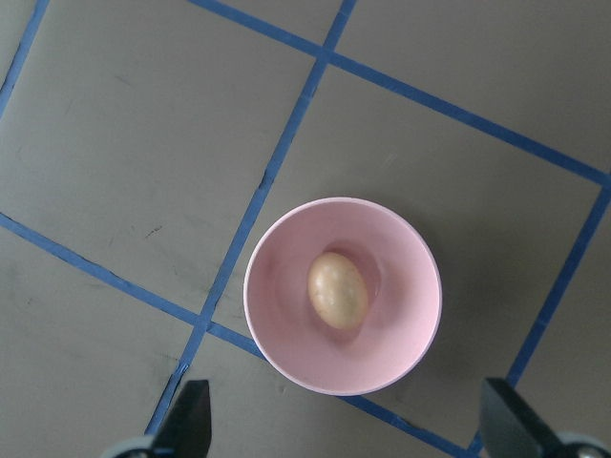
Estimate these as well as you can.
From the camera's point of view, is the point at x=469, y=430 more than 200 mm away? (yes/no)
yes
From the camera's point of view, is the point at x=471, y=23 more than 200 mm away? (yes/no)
yes
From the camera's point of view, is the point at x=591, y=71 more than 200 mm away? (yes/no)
yes
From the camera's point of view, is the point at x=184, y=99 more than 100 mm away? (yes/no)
yes
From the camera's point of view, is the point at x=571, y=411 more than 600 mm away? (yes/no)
no
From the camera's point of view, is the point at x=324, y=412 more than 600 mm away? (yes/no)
no
